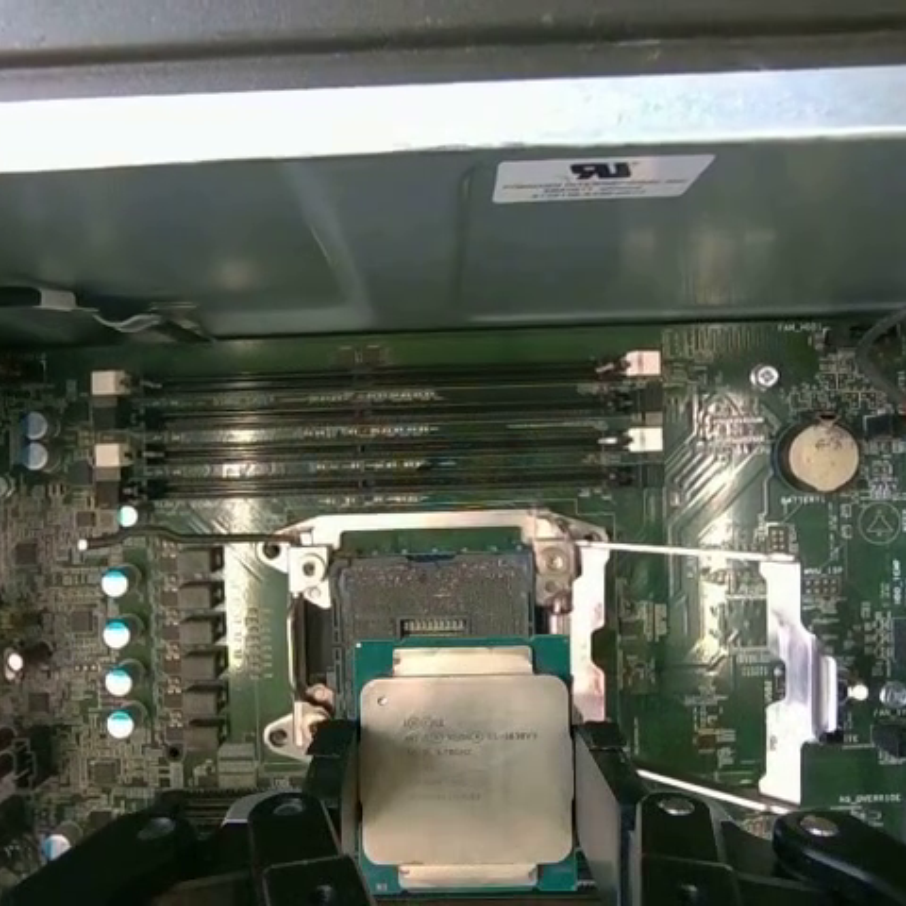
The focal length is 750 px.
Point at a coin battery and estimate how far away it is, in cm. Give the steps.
Location: (818, 455)
Edges: (776, 455), (859, 455)
Span in the image = 859 − 776 = 83 px
Physical span ≈ 2.3 cm
Distance from the camera = focal length × physical span / span in the image = 750 × 2.3 / 83 = 20.8 cm
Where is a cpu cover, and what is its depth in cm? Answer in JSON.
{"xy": [791, 680], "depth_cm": 17.2}
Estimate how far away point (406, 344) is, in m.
0.220
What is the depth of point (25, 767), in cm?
21.7
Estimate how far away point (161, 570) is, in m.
0.222
